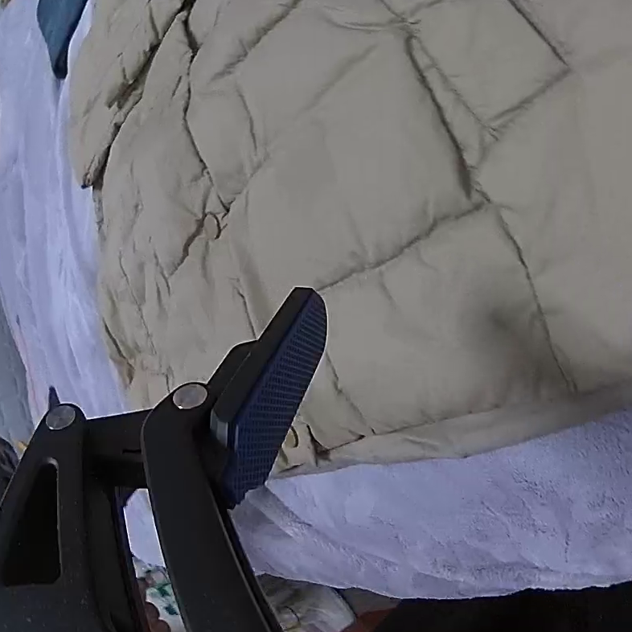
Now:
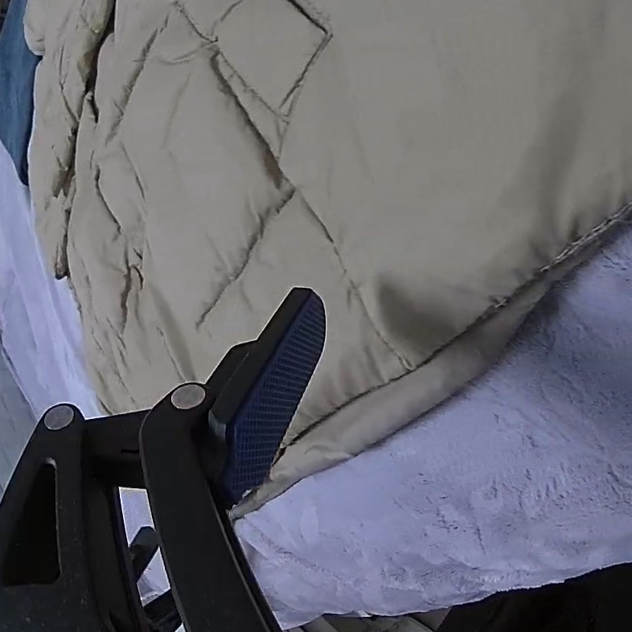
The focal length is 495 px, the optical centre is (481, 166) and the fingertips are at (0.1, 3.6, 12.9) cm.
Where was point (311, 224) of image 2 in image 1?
[503, 244]
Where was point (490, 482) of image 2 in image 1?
[599, 495]
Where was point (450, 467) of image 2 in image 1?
[561, 478]
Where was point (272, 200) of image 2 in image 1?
[455, 207]
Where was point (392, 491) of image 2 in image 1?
[483, 492]
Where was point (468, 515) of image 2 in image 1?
[563, 522]
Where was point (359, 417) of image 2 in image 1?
[491, 425]
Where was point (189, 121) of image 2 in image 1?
[358, 96]
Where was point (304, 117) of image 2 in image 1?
[523, 141]
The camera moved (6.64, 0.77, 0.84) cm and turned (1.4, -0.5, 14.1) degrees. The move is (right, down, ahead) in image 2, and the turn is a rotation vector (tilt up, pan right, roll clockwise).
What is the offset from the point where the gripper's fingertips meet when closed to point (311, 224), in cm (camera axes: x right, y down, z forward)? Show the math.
In image 1: (503, 244)
Lens distortion: small
With the camera's turn undone = (503, 244) rotated by (-1.4, 0.5, -14.1) degrees = (527, 248)
Shift in x = 527 - 311 = 216 px
Pixels from centre = 527 - 481 = 46 px
Depth = (focal length * move right - pixels from centre * move ahead) / shift = (495 * 6.64 - 46 * 0.84) / 216 = (3286.8 - 38.64) / 216 = 3248.16 / 216 = 15.0 cm
Right of the camera: about -5.4 cm
Down from the camera: about 1.8 cm
Offset = (right, down, depth) - fingertips = (-5.4, 1.8, 15.0) - (0.1, 3.6, 12.9) = (-5.5, -1.8, 2.1) cm
Between the fingers? no
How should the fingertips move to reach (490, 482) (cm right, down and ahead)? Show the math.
In image 1: (599, 495)
Lens distortion: too large to triangulate
Depth by eye: about 13.6 cm
Right of the camera: about 0.3 cm
Down from the camera: about 10.2 cm
Offset = (right, down, depth) - fingertips = (0.3, 10.2, 13.6) - (0.1, 3.6, 12.9) = (0.2, 6.6, 0.7) cm
Between the fingers? no
